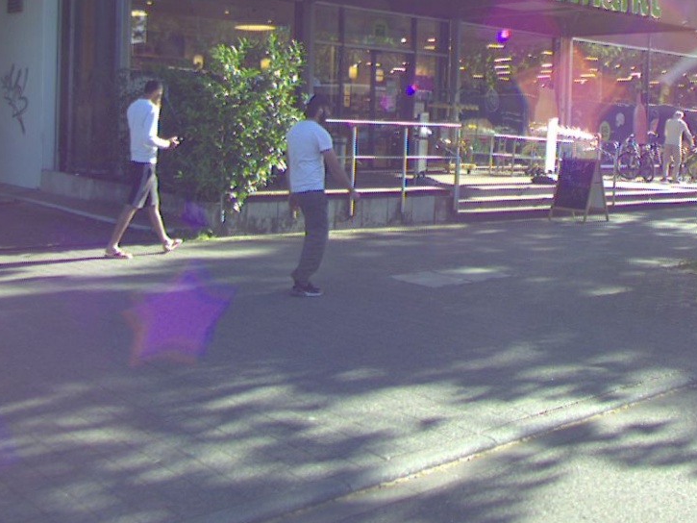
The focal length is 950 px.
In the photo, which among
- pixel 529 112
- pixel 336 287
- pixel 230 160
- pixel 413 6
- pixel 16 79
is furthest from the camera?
pixel 529 112

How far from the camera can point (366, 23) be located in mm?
18501

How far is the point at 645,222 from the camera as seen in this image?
14945 millimetres

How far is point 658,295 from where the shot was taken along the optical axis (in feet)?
28.6

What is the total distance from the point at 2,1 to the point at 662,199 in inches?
494

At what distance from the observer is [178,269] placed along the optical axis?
28.9 ft

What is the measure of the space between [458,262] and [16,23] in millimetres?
9233

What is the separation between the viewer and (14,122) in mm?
15470

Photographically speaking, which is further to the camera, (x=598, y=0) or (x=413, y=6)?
(x=413, y=6)

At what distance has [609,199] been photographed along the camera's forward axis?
17.4 meters

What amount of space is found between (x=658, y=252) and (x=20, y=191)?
901cm

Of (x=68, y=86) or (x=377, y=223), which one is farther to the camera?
(x=68, y=86)

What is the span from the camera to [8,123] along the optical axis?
15.6m

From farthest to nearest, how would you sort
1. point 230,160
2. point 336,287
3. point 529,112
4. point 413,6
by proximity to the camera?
1. point 529,112
2. point 413,6
3. point 230,160
4. point 336,287

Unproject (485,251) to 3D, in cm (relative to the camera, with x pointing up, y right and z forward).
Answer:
(12, 153, 1085)

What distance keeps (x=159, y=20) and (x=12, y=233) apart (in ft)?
38.8

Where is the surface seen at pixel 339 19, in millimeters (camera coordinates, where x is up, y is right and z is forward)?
(4459, -173, 17968)

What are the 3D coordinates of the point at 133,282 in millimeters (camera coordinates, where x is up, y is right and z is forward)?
(-167, -1841, 8166)

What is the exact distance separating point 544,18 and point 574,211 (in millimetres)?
5355

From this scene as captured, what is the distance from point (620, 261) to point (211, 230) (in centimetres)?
467

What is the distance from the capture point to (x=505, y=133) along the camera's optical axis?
2120cm

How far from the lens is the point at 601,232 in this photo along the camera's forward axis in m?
13.3

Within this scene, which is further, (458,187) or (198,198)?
(458,187)
